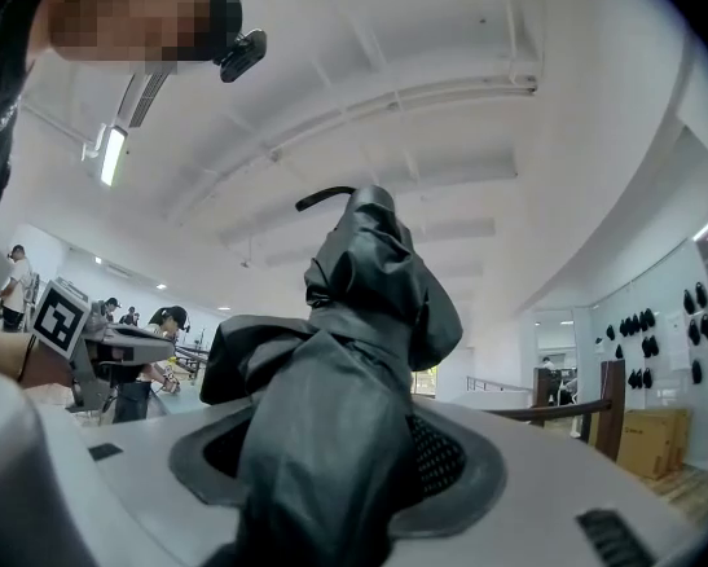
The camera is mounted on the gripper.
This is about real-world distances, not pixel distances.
The Euclidean distance from the spot at (476, 157) to the spot at (442, 386) measures 738 centimeters.
Measured from the camera, the farther of the spot at (482, 232) and the spot at (476, 157) is the spot at (482, 232).
Relative to the camera, the spot at (438, 146) sits at a depth of 194 centimeters.
The depth at the spot at (442, 386) is 663 centimeters.
The 3D distance between the spot at (438, 146) and the spot at (482, 232) comes to 194 centimeters.
Given the spot at (297, 137) and the spot at (337, 201), the farther one from the lens is the spot at (337, 201).
